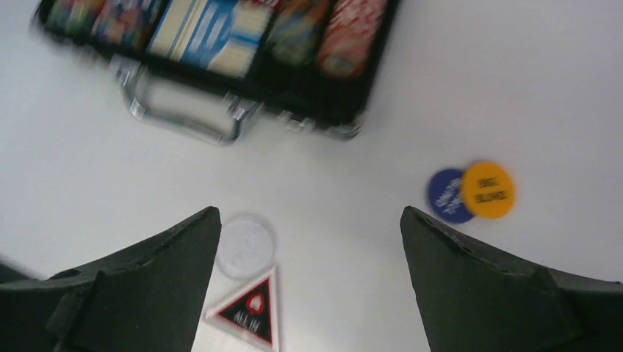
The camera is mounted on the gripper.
Operator: How far to the side of the end effector does the blue small blind token located at (447,204) lie? I need it in centimetres.
Robot: right 11cm
Operator: hmm, the orange token located at (487,188)... left of my hand or right?
Robot: right
Operator: If the hand keeps moving straight where it points, how far until the fingertips are level with the blue small blind token located at (447,204)? I need it in centimetres.
Robot: ~7cm
